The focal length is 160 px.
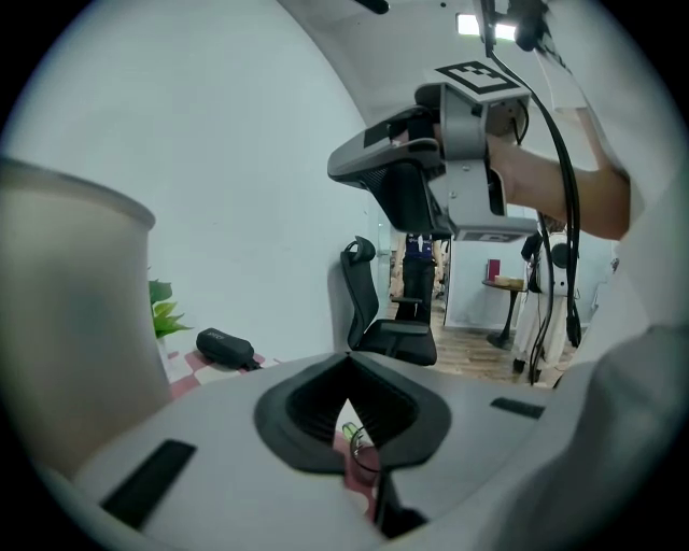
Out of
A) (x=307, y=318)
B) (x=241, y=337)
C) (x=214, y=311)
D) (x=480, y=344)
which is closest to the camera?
(x=214, y=311)

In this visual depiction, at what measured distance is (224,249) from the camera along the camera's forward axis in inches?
15.31

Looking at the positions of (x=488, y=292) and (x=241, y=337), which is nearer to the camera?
(x=241, y=337)

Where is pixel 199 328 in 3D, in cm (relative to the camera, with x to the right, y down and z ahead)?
(-37.9, 14.3, 32.3)

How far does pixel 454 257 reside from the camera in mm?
2256

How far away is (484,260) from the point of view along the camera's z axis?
204.5cm

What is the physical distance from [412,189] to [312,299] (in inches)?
28.52

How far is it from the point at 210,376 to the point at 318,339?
64.7cm

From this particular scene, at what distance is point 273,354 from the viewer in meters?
0.564

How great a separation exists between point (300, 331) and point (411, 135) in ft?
2.526

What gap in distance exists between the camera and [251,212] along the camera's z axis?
18.05 inches

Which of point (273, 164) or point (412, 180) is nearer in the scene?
point (412, 180)

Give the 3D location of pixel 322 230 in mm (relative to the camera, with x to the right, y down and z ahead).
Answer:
(-127, -231, 847)

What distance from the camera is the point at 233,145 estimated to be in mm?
353

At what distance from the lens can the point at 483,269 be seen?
2061mm

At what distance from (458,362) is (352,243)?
172.1 centimetres

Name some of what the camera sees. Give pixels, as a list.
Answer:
- cup (363, 447)

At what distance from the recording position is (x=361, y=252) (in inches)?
40.05
